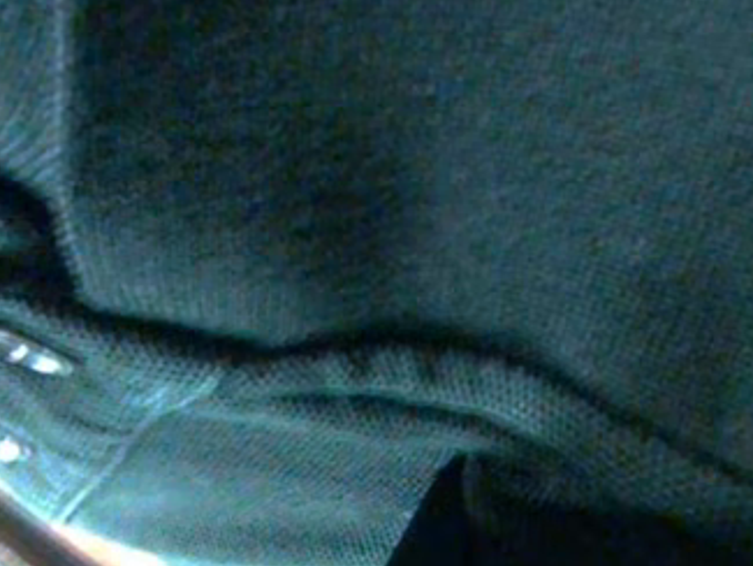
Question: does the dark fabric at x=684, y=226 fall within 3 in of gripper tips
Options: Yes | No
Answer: Yes

